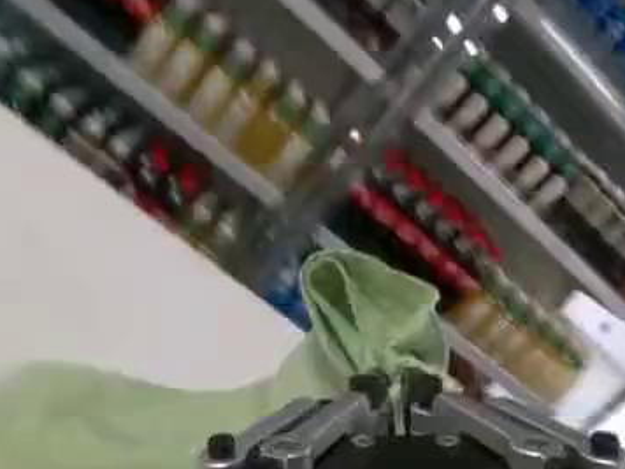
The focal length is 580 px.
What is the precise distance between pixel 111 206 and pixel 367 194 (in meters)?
0.855

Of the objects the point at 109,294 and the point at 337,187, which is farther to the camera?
the point at 337,187

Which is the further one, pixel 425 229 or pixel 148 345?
pixel 425 229

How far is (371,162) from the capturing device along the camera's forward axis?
124.0cm

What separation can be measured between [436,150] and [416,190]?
0.253 meters

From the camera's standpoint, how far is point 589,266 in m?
1.485

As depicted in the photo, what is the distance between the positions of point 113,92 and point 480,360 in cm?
114.4

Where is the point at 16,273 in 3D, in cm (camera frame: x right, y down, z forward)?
(-19.6, 2.6, 40.2)

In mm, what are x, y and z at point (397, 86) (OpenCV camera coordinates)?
(181, -309, 1211)

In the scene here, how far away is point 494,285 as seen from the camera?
4.791ft

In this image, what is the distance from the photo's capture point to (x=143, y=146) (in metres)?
1.360

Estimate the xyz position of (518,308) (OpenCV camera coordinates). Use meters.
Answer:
(0.541, 0.193, 1.475)

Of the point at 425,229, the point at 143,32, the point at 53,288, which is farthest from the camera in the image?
the point at 425,229

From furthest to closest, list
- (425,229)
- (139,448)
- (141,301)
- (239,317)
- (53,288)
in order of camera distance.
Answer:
(425,229) > (239,317) > (141,301) > (53,288) > (139,448)

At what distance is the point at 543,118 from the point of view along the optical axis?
138.0 cm

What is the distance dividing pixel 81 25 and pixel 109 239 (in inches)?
33.11

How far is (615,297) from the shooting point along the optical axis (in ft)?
4.904

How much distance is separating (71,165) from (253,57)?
0.787 meters

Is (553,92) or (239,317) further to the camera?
(553,92)

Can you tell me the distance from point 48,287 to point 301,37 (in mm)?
1229

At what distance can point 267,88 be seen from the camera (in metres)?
1.283

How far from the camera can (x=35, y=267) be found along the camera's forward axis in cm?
41.8

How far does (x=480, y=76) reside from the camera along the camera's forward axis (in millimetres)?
1334
